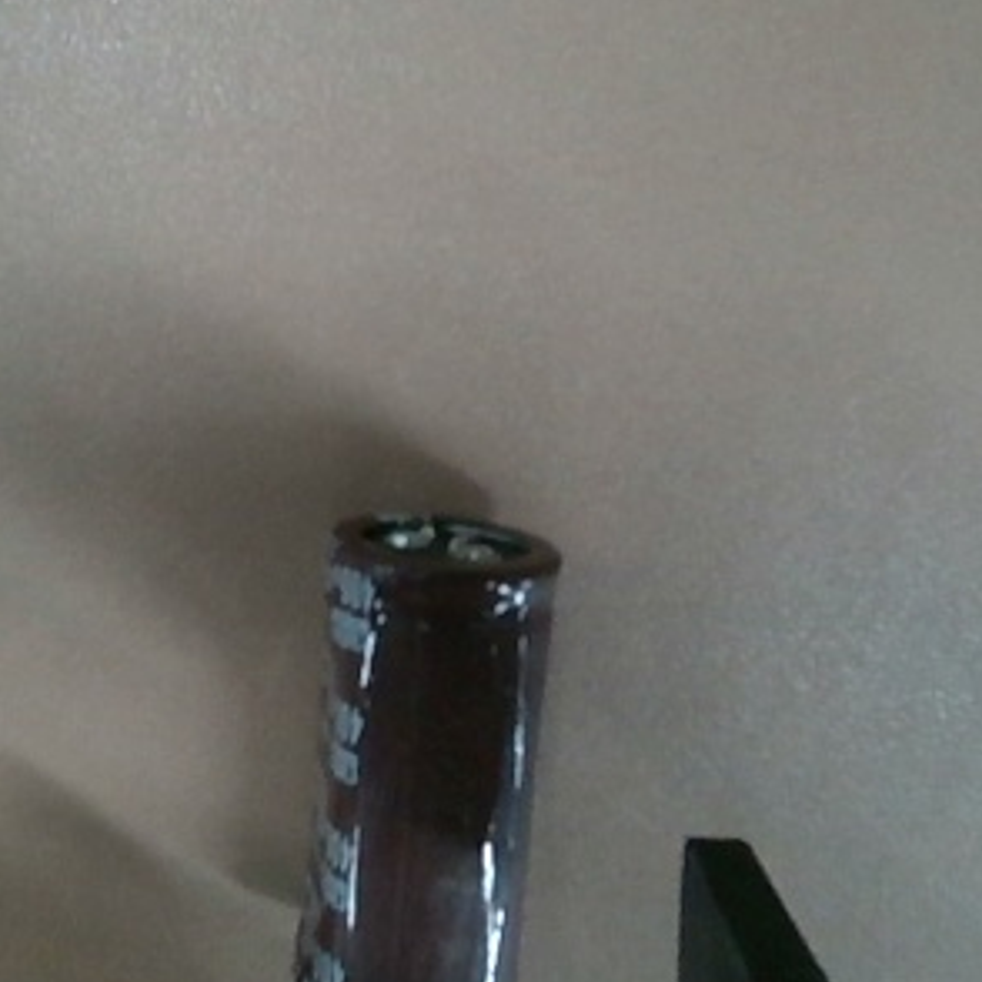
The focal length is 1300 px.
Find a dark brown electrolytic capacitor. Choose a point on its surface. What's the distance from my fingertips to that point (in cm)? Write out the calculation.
Where the fingertips would meet: pixel (300, 907), depth ~ 16.4 cm
Dark brown electrolytic capacitor: pixel (442, 602), depth ~ 15.1 cm
Forward = object depth - fingertip depth = 15.1 - 16.4 = -1.3 cm
Right of the fingertips ~ 1.7 cm
Down from the fingertips ~ -4.1 cm
Distance = sqrt(forward**2 + right**2 + down**2) = sqrt((-1.3)**2 + 1.7**2 + (-4.1)**2) = 4.6 cm
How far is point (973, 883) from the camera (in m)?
0.191
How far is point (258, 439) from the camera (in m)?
0.176
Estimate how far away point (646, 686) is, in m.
0.184
